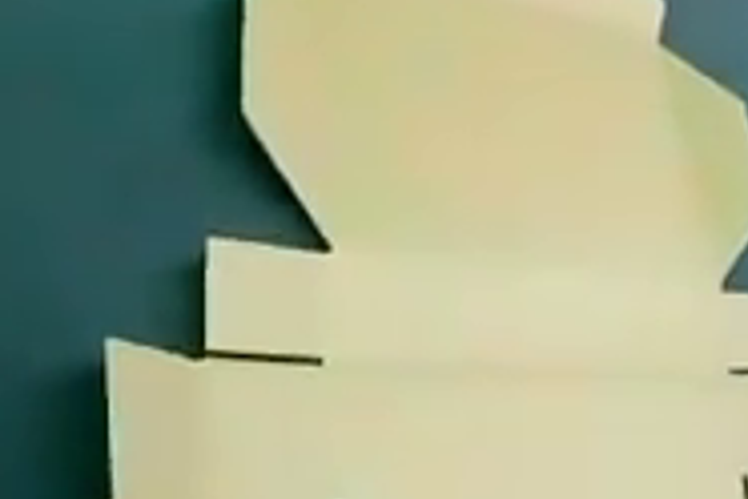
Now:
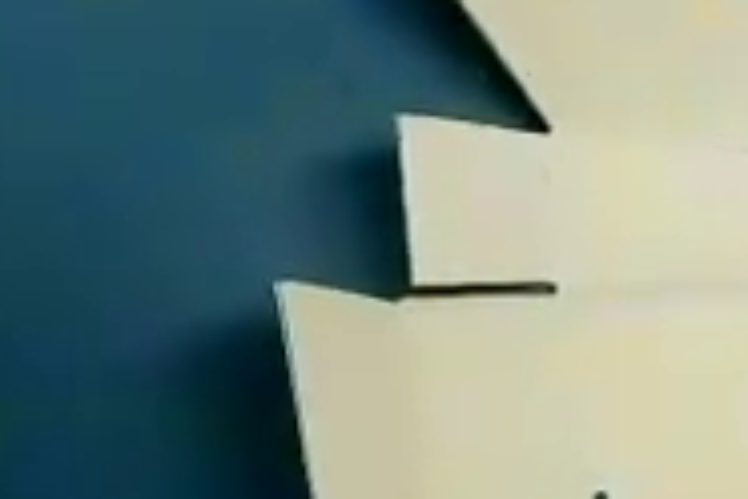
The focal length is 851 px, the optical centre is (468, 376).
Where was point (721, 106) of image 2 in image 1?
[497, 232]
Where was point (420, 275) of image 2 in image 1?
[212, 344]
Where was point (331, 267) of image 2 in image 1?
[149, 331]
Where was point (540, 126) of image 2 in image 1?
[324, 248]
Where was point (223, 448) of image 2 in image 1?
[76, 445]
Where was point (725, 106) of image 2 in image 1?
[501, 232]
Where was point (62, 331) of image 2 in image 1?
out of view
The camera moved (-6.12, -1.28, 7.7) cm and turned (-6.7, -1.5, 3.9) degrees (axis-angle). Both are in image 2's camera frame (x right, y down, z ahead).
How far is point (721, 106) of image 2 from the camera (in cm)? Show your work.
Match in image 1: (497, 232)
Lens distortion: too large to triangulate
Estimated depth ~ 23.6 cm
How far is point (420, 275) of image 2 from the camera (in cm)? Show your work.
Match in image 1: (212, 344)
Lens distortion: too large to triangulate
Estimated depth ~ 16.4 cm
